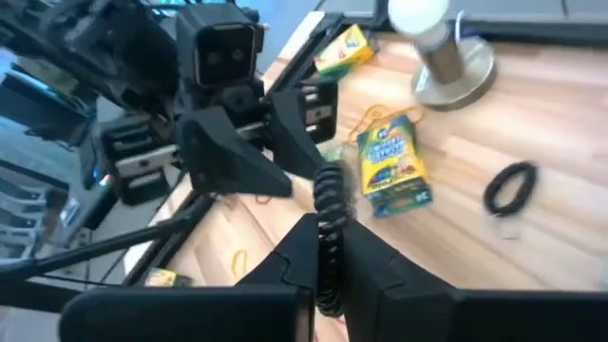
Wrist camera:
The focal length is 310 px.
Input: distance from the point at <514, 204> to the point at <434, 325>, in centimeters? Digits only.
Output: 30.0
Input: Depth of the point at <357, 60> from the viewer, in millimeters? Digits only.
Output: 526
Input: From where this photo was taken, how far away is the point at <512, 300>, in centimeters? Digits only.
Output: 3.4
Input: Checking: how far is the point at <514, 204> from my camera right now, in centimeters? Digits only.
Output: 28.2
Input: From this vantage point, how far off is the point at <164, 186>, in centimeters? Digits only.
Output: 21.5
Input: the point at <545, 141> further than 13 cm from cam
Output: Yes
